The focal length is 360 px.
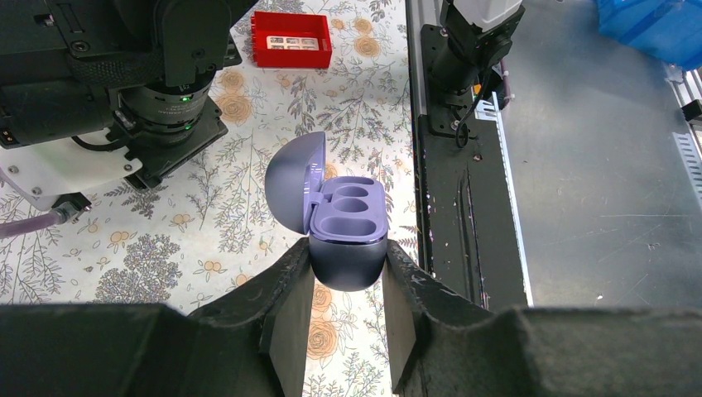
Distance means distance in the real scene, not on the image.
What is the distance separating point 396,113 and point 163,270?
1.125 feet

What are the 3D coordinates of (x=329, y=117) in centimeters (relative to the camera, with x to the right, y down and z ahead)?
(-3.0, -11.0, 46.4)

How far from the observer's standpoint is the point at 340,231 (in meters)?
0.123

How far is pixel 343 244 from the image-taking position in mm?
113

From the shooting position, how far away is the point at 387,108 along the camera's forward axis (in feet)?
1.608

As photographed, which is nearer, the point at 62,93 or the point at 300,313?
the point at 300,313

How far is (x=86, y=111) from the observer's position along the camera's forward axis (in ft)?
0.668

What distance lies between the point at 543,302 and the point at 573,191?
177 mm

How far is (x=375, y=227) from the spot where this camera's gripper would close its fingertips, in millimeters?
32

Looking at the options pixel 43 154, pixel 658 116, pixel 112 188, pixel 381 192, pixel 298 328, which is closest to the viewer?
pixel 298 328

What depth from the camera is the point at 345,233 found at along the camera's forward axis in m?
0.123

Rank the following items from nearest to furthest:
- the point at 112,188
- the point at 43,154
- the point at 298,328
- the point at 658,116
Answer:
the point at 298,328 → the point at 43,154 → the point at 112,188 → the point at 658,116

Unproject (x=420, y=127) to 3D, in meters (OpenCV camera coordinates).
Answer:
(0.094, -0.102, 0.489)

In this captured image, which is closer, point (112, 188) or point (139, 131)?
point (139, 131)

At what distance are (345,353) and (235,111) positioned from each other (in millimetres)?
309

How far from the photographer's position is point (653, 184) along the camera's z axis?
54.8 cm

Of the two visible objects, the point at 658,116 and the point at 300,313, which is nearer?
the point at 300,313

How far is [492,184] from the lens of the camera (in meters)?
0.477

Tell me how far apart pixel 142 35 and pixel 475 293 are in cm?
39.5

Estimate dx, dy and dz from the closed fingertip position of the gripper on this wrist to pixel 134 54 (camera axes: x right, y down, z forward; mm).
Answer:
(-112, -96, 35)

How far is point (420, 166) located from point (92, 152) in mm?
353

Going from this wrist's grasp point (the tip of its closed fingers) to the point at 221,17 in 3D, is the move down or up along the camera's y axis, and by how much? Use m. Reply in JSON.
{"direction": "up", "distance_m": 0.109}

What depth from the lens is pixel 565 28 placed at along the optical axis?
0.642 metres

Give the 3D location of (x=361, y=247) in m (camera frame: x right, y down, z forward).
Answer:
(0.003, 0.014, 0.113)

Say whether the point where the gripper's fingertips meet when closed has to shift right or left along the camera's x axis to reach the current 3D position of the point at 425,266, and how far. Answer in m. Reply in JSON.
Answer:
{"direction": "right", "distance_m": 0.088}

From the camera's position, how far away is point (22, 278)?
0.326 meters

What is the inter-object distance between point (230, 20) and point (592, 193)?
53.5cm
